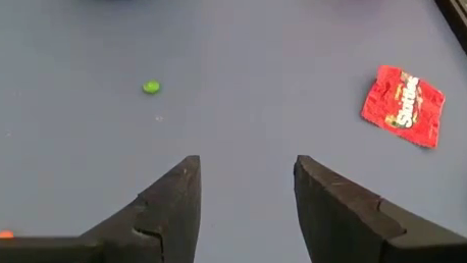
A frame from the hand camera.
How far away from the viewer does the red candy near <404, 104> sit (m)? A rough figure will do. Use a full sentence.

From where the picture was taken, the red candy near <404, 104> is about 0.33 m away.

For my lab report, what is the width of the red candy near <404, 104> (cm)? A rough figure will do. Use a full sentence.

The red candy near <404, 104> has a width of 7 cm.

